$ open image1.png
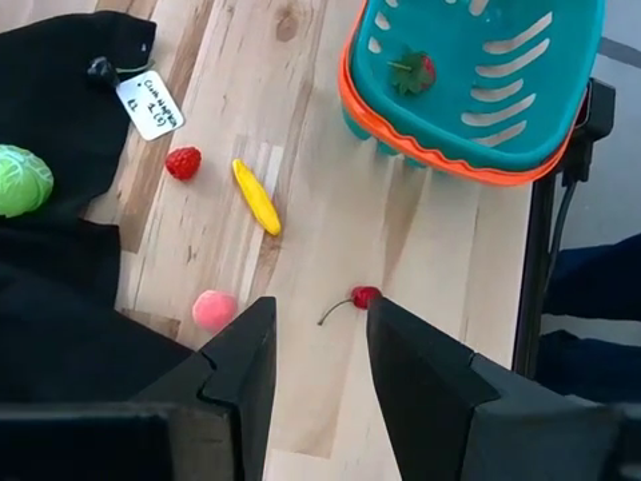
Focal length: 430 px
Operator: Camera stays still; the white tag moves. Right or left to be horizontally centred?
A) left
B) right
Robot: B
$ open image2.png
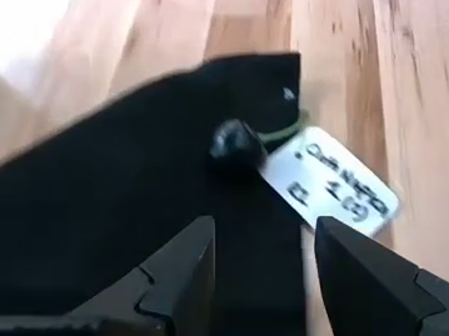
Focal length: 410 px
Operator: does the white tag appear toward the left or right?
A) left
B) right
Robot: B
